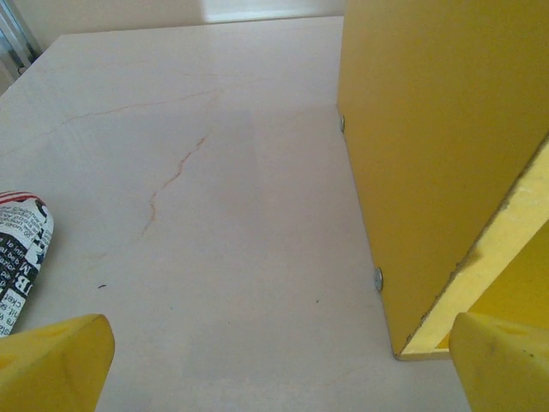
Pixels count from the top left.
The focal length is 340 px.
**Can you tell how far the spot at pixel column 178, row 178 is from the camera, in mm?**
223mm.

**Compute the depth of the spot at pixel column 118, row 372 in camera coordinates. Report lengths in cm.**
It's roughly 14.4cm from the lens.

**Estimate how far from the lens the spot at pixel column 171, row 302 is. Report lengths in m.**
I'd estimate 0.164m.

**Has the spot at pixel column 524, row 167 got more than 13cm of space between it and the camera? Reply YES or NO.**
NO

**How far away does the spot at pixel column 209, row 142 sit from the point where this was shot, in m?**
Roughly 0.246m.

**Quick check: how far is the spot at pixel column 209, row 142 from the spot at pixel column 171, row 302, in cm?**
Close to 12.4cm.

